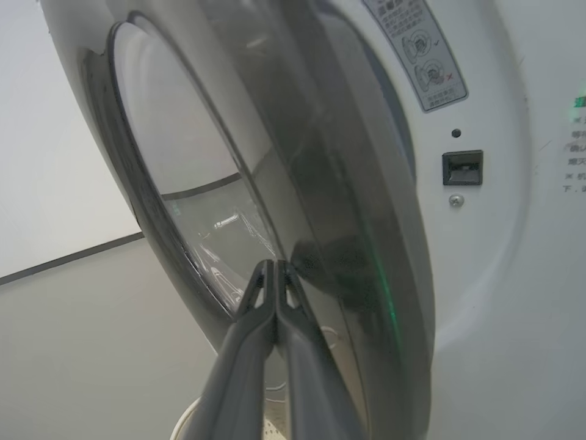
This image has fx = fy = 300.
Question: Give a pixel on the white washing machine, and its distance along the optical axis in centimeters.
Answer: (517, 256), 15.3 cm

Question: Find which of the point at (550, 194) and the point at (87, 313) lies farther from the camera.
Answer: the point at (87, 313)

